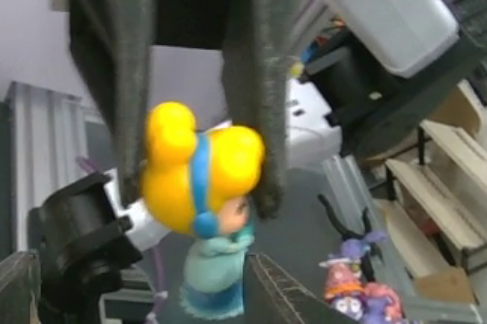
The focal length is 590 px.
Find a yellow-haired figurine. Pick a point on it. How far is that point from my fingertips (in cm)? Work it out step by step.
Where the fingertips would meet: pixel (138, 264), depth ≈ 14.9 cm
Yellow-haired figurine: pixel (201, 175), depth ≈ 13.7 cm
Ahead = object depth - fingertip depth = 13.7 - 14.9 = -1.2 cm
Right of the fingertips ≈ 1.5 cm
Down from the fingertips ≈ -2.2 cm
Distance = √(ahead² + right² + down²) = √((-1.2)² + 1.5² + (-2.2)²) = 2.9 cm
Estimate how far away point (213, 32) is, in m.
0.20
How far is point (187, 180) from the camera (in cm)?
13.8
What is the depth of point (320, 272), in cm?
79.4
